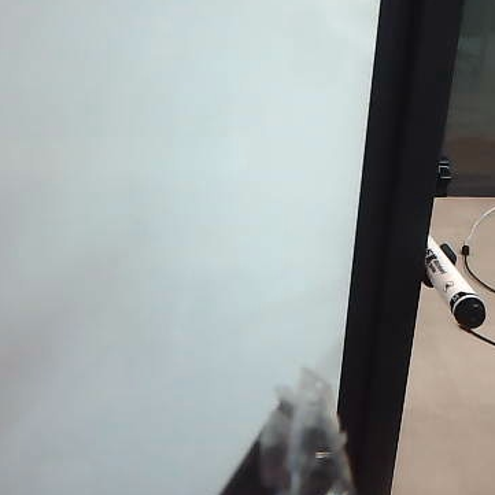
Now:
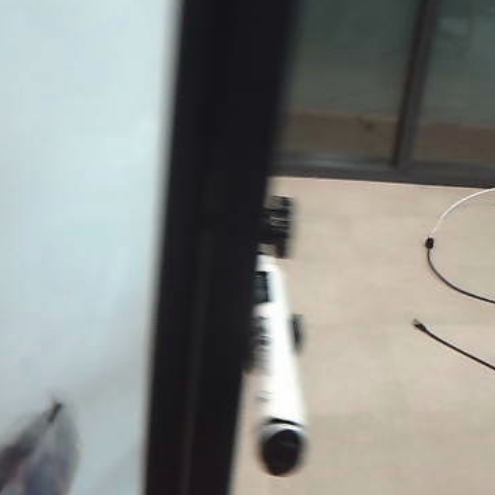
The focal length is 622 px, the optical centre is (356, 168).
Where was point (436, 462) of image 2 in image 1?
[494, 451]
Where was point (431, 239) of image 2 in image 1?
[466, 246]
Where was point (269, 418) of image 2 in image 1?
[456, 293]
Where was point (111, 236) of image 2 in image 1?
[337, 183]
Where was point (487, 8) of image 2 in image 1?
out of view
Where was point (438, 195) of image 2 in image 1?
[468, 206]
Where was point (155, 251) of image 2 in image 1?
[363, 193]
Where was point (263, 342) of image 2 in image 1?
[433, 255]
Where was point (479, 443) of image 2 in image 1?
out of view
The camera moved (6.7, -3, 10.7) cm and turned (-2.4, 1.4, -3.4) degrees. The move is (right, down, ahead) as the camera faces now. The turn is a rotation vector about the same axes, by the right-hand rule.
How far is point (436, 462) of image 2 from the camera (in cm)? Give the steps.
Same point in image 1: (494, 451)
Lens distortion: small
Corrected for the turn = (494, 451) rotated by (2.4, -1.4, 3.4) degrees = (460, 426)
Disparity in y = 426 - 462 = -36 px
Pixels from centre = 426 - 168 = 258 px
Depth = (focal length * move down - pixels from centre * move ahead) / disparity = (622 * (-3) - 258 * 10.7) / (-36) = (-1866 - 2760.6) / (-36) = -4626.6 / (-36) = 128.5 cm
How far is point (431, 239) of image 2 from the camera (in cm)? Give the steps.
Same point in image 1: (466, 246)
Lens distortion: small
Corrected for the turn = (466, 246) rotated by (2.4, -1.4, 3.4) degrees = (446, 225)
Disparity in x = 446 - 431 = 15 px
Pixels from centre = 446 - 356 = 90 px
Depth = (focal length * move right - pixels from centre * move ahead) / disparity = (622 * 6.7 - 90 * 10.7) / 15 = (4167.4 - 963) / 15 = 3204.4 / 15 = 213.6 cm
